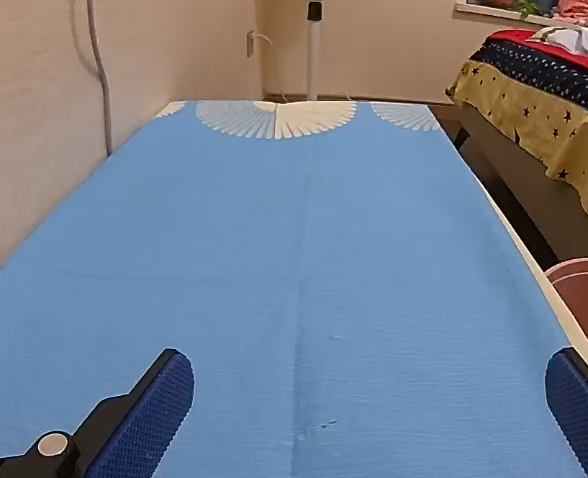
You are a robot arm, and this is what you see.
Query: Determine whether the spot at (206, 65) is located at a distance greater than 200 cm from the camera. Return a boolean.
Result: False
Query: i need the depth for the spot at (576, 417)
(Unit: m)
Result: 0.079 m
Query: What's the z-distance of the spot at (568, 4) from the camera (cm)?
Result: 158.1 cm
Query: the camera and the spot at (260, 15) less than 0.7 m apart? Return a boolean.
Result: False
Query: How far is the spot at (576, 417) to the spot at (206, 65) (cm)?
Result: 101.5 cm
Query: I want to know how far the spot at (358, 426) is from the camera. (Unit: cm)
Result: 23.0 cm
